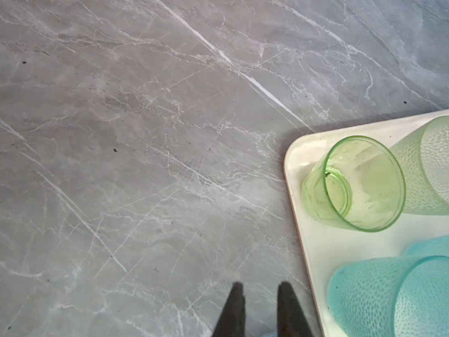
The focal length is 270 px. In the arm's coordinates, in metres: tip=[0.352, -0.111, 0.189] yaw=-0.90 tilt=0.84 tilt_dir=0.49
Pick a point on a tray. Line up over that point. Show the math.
Tray: pixel (333, 246)
Spot straight below the gripper: (222, 270)
Offset right in the image ≈ 0.112 m
Offset up in the image ≈ 0.020 m
Image right, in the arm's axes = (cos(yaw), sin(yaw)) = (cos(-0.90), sin(-0.90)) = (0.622, -0.783)
Image up, in the arm's axes = (-sin(yaw), cos(yaw)) = (0.783, 0.622)
Move = offset right × image right + offset up × image up = 0.112 × (0.622, -0.783) + 0.020 × (0.783, 0.622) = (0.085, -0.075) m
Target = tip + move = (0.352, -0.111) + (0.085, -0.075) = (0.437, -0.186) m
Length of the move = √(0.085² + (-0.075)²) = 0.113 m
Lined up before the move (within 0.02 m)? 0.113 ≥ 0.02, so no
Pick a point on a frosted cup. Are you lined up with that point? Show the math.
Frosted cup: pixel (447, 158)
Spot straight below the gripper: (222, 270)
Offset right in the image ≈ 0.170 m
Offset up in the image ≈ 0.079 m
Image right, in the arm's axes = (cos(yaw), sin(yaw)) = (cos(-0.90), sin(-0.90)) = (0.622, -0.783)
Image up, in the arm's axes = (-sin(yaw), cos(yaw)) = (0.783, 0.622)
Move = offset right × image right + offset up × image up = 0.170 × (0.622, -0.783) + 0.079 × (0.783, 0.622) = (0.168, -0.084) m
Target = tip + move = (0.352, -0.111) + (0.168, -0.084) = (0.520, -0.195) m
Length of the move = √(0.168² + (-0.084)²) = 0.188 m
Lined up (within 0.02 m)? 0.188 ≥ 0.02, so no
